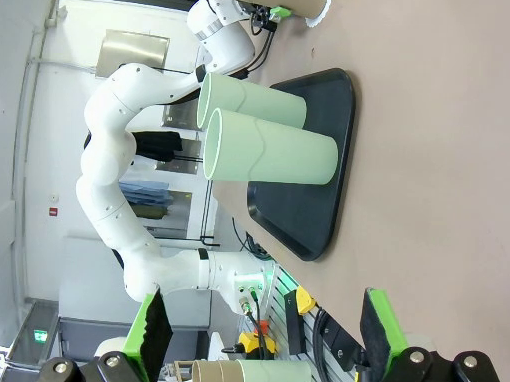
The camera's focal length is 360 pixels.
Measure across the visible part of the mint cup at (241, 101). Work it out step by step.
Actual span: about 16.6 cm
Edge pixels: (198, 101), (304, 101)
Apparent span = 304 - 198 = 106 px
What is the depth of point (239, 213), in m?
0.815
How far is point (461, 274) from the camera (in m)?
0.257
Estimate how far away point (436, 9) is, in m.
0.294
